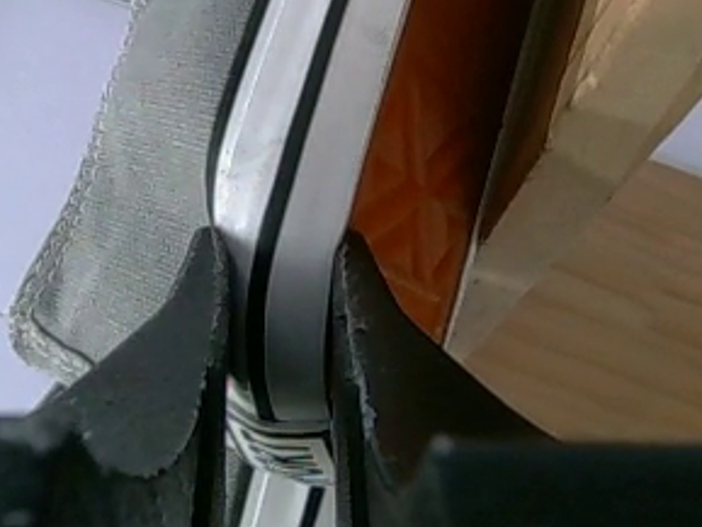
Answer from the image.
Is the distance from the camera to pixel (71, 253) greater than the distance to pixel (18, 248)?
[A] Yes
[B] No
B
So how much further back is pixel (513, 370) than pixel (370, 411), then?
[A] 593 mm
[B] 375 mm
B
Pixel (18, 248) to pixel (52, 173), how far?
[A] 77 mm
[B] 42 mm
A
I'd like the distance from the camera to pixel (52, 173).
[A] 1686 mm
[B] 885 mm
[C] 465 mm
B
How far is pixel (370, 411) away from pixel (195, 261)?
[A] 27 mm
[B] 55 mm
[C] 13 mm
B
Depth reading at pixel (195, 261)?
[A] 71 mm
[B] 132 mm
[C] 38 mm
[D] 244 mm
B
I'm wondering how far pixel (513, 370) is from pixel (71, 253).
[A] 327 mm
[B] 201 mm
A
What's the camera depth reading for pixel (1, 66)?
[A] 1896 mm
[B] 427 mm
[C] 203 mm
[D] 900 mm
D
